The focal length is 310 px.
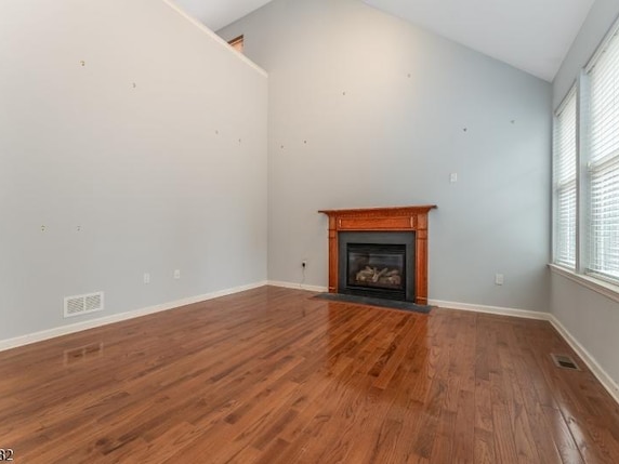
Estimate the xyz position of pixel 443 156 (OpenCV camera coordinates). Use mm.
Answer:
(1738, -988, 4046)

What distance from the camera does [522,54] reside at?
3.29 metres

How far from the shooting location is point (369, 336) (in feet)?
9.36

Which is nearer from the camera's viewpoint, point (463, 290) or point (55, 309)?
point (55, 309)

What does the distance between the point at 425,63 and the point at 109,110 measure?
3.90m

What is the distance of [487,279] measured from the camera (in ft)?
12.4

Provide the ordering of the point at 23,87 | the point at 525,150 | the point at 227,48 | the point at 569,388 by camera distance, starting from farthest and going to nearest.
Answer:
1. the point at 227,48
2. the point at 525,150
3. the point at 23,87
4. the point at 569,388

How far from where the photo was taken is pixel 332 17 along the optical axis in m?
4.86

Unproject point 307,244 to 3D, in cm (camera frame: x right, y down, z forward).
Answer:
(-3, 21, 504)

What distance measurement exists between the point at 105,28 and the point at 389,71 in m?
3.48

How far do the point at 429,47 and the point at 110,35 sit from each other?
12.5 feet

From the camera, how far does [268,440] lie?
4.64ft

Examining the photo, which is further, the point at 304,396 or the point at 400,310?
the point at 400,310

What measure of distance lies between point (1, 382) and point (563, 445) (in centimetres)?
317

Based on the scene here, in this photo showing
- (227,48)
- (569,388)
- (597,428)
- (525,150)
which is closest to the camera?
(597,428)

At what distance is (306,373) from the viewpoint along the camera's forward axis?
2100mm

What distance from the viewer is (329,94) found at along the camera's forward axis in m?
4.87

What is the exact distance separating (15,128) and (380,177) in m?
4.00

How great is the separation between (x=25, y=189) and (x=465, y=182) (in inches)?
182

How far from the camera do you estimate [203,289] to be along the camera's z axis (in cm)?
425

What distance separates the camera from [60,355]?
233 centimetres

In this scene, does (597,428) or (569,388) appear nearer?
(597,428)

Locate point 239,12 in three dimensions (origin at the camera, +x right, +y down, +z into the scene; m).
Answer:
(-1.31, -4.11, 5.69)
